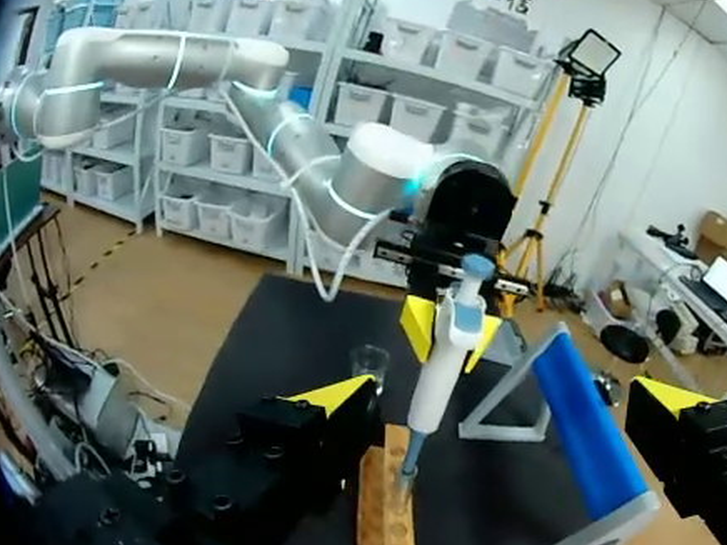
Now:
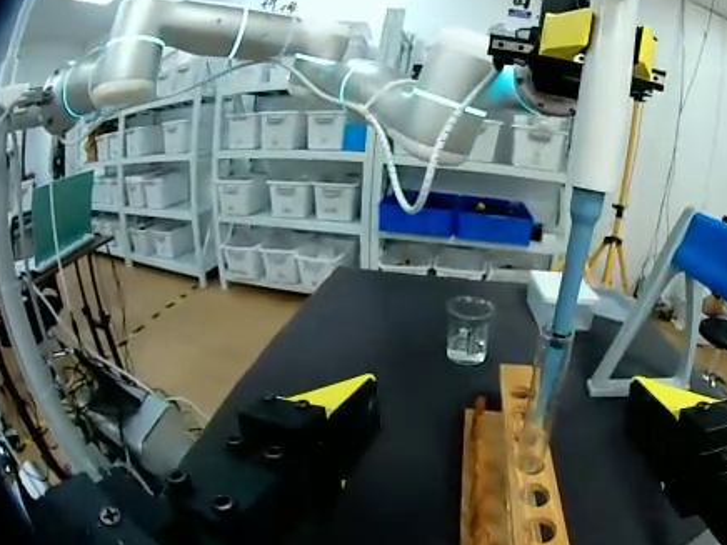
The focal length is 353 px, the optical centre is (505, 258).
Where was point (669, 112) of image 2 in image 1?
[618, 118]
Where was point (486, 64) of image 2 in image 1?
[393, 182]
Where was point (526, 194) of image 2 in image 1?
hidden
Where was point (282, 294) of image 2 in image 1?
[213, 246]
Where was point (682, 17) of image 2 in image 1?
[658, 27]
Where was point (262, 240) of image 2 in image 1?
[199, 191]
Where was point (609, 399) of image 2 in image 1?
[476, 441]
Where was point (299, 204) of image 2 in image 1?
[237, 160]
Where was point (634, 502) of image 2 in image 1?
[474, 529]
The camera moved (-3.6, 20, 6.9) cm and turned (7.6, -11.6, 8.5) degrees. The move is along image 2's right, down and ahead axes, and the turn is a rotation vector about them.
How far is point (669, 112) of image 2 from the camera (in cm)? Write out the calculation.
Same point in image 1: (618, 118)
Lens distortion: too large to triangulate
Depth by eye ≈ 231.3 cm
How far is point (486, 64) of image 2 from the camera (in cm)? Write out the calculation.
Same point in image 1: (393, 182)
Lens distortion: too large to triangulate
Depth by eye ≈ 35.9 cm
